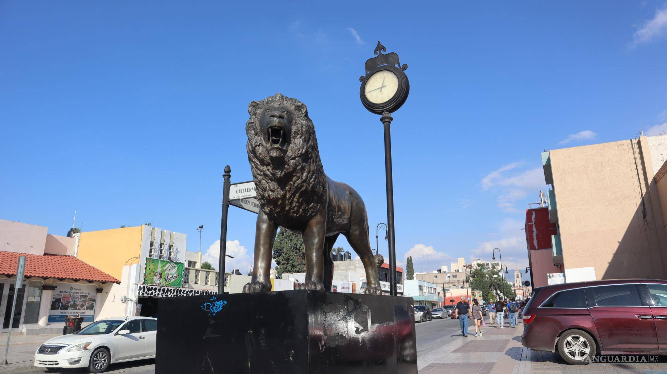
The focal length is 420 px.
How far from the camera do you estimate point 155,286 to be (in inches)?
884

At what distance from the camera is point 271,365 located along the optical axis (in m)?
2.49

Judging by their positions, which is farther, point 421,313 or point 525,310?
point 421,313

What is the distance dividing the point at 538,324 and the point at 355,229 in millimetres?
6778

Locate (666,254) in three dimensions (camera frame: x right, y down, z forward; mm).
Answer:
(16704, 3396, 21297)

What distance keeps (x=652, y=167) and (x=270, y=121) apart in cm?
2611

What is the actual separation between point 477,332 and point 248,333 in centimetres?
1586

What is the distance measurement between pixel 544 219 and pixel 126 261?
28473mm

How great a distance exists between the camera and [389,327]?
3553mm

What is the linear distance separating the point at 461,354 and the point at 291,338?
999 centimetres

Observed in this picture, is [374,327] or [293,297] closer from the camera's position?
[293,297]

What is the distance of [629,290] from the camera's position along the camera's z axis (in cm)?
841

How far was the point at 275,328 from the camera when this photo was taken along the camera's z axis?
2.52 meters

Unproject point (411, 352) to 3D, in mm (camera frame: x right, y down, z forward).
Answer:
(734, 1558, 4000)

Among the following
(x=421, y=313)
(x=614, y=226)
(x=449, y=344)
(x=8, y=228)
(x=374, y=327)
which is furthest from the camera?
(x=421, y=313)

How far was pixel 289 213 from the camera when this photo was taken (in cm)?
302

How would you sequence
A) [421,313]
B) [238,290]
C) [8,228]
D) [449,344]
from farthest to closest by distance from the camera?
1. [421,313]
2. [238,290]
3. [8,228]
4. [449,344]

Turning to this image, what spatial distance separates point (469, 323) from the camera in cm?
2953

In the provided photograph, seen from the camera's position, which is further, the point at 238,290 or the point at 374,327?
the point at 238,290

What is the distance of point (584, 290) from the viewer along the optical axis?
8742 millimetres

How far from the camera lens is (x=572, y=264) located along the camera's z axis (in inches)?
930

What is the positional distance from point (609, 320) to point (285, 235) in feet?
107

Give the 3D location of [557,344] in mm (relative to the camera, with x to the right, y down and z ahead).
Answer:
(4573, 3209, 8656)
